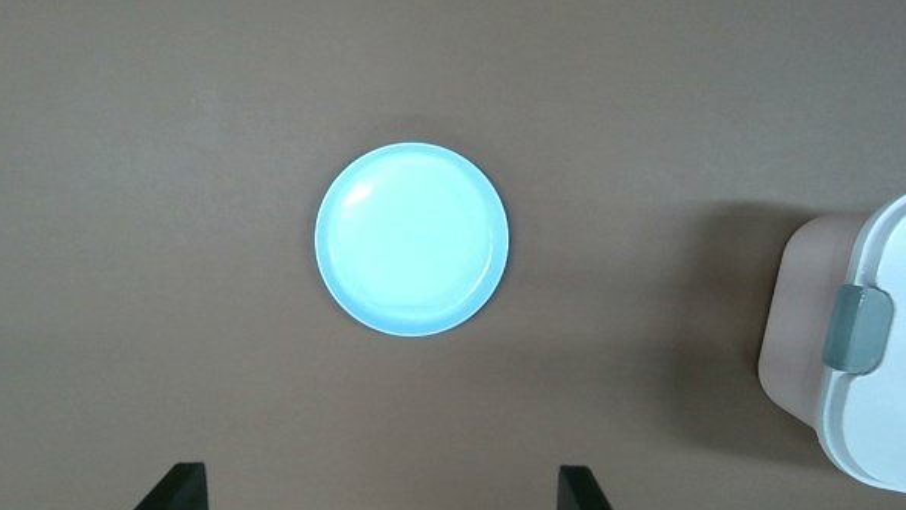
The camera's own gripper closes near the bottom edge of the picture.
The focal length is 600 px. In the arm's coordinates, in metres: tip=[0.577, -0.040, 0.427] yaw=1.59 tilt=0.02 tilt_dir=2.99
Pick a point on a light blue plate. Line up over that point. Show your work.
Light blue plate: at (410, 241)
Spot straight below the gripper: (408, 309)
Gap right in the picture: about 0.004 m
Gap up in the picture: about 0.066 m
Picture right, in the arm's axes = (cos(yaw), sin(yaw)) = (cos(1.59), sin(1.59)) = (-0.019, 1.000)
Picture up, in the arm's axes = (-sin(yaw), cos(yaw)) = (-1.000, -0.019)
Move = gap right * picture right + gap up * picture up = 0.004 * (-0.019, 1.000) + 0.066 * (-1.000, -0.019) = (-0.066, 0.003) m
New position = tip + move = (0.577, -0.040) + (-0.066, 0.003) = (0.511, -0.037) m
Length of the move = sqrt((-0.066)^2 + 0.003^2) = 0.066 m
Lined up already (within 0.02 m)? 0.066 >= 0.02, so no
